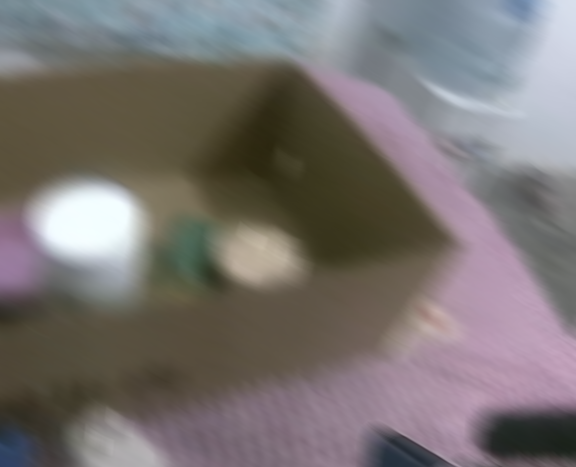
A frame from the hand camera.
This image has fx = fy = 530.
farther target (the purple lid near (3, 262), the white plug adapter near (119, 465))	The purple lid
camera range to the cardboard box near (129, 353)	21.6 cm
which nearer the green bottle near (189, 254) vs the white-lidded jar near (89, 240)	The white-lidded jar
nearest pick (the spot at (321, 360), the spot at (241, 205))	The spot at (321, 360)
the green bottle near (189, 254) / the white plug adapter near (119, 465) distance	15.1 cm
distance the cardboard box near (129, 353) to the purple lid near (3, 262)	14.8 cm
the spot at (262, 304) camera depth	23.2 cm
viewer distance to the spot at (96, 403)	23.8 cm
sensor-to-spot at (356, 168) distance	35.2 cm
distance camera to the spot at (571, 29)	134.7 cm
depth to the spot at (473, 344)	38.2 cm
